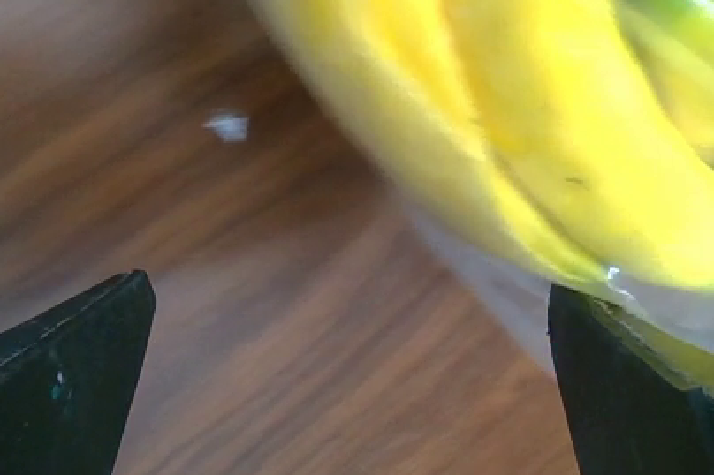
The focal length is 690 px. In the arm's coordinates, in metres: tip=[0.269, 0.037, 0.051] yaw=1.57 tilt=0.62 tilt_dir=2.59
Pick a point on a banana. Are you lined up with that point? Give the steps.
Banana: at (538, 4)
Going straight down, the gripper lands at: (300, 224)
Error right in the picture: about 0.018 m
Error up in the picture: about 0.062 m
Picture right, in the arm's axes = (cos(yaw), sin(yaw)) = (cos(1.57), sin(1.57)) = (0.001, 1.000)
Picture up, in the arm's axes = (-sin(yaw), cos(yaw)) = (-1.000, 0.001)
Move = error right * picture right + error up * picture up = 0.018 * (0.001, 1.000) + 0.062 * (-1.000, 0.001) = (-0.062, 0.018) m
New position = tip + move = (0.269, 0.037) + (-0.062, 0.018) = (0.207, 0.055) m
Distance to move = sqrt((-0.062)^2 + 0.018^2) = 0.065 m
Lined up (within 0.02 m)? 0.065 >= 0.02, so no
